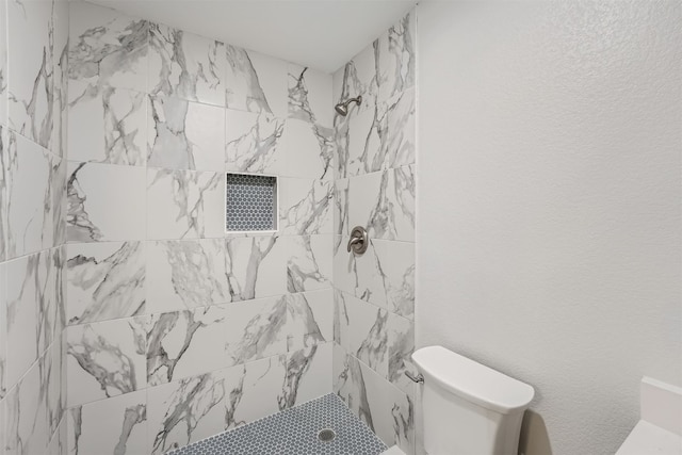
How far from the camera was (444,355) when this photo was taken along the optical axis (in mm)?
1109

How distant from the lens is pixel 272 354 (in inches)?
68.9

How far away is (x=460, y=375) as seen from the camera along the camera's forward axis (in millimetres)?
1005

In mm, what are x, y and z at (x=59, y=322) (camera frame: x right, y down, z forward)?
(-1148, 386, 1177)

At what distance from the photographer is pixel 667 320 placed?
26.3 inches

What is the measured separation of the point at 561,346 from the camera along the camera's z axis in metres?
0.85

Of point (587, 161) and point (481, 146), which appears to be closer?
point (587, 161)

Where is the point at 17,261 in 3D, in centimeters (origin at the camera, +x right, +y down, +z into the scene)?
(-90, 10, 81)

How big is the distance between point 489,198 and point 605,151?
334 mm

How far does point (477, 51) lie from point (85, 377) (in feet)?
7.04

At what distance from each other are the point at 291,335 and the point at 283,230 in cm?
66

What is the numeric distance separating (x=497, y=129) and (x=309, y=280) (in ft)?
4.37

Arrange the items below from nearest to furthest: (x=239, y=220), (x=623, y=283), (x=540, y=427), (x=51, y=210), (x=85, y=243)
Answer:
1. (x=623, y=283)
2. (x=540, y=427)
3. (x=51, y=210)
4. (x=85, y=243)
5. (x=239, y=220)

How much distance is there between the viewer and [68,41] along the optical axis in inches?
50.5

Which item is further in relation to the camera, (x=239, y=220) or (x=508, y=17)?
(x=239, y=220)

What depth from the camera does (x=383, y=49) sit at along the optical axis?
1528 millimetres

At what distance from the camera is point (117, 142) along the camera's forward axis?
1.37 meters

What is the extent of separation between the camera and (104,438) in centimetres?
134

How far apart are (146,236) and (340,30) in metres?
1.44

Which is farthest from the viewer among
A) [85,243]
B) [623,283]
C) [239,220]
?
[239,220]

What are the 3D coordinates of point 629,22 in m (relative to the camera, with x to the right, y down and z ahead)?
(0.72, -0.51, 0.73)

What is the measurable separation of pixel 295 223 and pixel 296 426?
3.88 feet
